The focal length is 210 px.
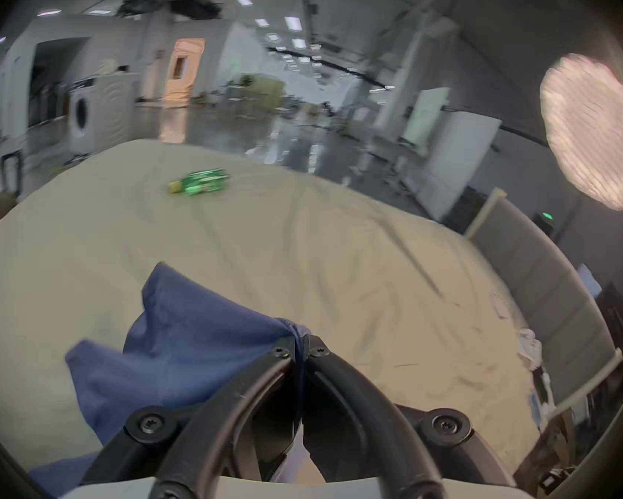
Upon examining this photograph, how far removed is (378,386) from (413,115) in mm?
4916

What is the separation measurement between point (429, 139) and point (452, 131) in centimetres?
66.0

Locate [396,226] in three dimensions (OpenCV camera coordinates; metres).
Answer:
(0.334, -0.090, 0.781)

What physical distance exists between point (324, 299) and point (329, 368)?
12.04 inches

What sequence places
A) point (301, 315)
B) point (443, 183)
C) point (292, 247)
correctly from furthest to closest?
point (443, 183), point (292, 247), point (301, 315)

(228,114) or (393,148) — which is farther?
(228,114)

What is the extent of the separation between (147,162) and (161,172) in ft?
0.42

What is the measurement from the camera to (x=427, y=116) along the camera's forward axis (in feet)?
9.99

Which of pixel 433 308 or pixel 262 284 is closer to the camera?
pixel 262 284

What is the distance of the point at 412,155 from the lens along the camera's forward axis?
2972 millimetres

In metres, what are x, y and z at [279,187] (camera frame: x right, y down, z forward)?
(-0.105, -0.209, 0.681)

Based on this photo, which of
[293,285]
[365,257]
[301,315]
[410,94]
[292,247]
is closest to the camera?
[301,315]

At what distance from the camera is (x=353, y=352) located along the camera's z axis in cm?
31.0

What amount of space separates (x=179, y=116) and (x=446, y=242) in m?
4.99

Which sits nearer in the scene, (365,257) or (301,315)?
(301,315)

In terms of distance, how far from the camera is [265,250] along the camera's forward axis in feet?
1.39

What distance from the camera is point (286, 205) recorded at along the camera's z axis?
595 millimetres

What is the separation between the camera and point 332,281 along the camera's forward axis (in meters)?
0.42

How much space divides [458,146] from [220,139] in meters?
3.59

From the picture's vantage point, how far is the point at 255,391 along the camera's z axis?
6.2 centimetres

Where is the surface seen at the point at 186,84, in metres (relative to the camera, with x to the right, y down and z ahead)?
(-3.678, -4.982, 4.285)

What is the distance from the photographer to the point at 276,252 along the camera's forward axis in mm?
430

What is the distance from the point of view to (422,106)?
3242mm
